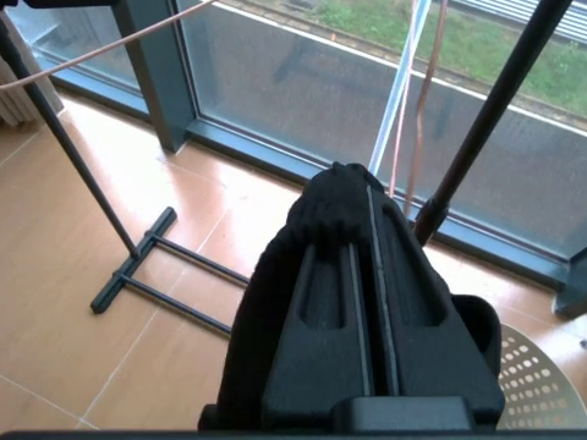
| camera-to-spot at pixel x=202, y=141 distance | 156 cm. |
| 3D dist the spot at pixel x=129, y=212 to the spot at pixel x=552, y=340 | 149 cm. |
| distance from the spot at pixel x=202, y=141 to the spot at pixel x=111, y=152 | 34 cm. |
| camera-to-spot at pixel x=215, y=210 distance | 142 cm. |
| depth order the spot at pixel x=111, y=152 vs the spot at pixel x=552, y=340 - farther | The spot at pixel x=111, y=152. |
